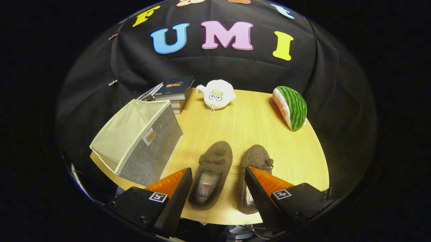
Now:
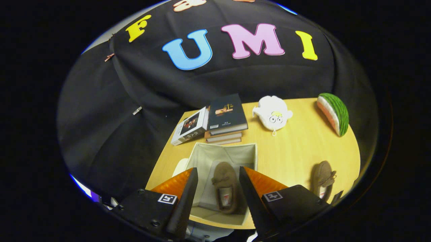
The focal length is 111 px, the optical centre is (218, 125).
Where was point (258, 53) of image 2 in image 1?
[225, 46]
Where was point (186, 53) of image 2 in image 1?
[166, 40]
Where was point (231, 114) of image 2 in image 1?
[177, 87]
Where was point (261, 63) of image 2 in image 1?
[227, 55]
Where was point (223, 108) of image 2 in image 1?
[174, 83]
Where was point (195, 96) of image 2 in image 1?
[161, 75]
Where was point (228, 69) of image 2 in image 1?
[195, 57]
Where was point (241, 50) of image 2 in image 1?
[210, 42]
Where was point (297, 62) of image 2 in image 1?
[265, 58]
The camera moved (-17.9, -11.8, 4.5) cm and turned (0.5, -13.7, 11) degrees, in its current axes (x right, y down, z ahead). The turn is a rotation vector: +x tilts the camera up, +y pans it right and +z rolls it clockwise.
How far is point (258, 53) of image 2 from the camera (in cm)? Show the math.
In image 1: (225, 46)
Lens distortion: too large to triangulate
Depth ≈ 51.6 cm
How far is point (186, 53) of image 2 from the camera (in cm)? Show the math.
In image 1: (166, 40)
Lens distortion: too large to triangulate
Depth ≈ 55.2 cm
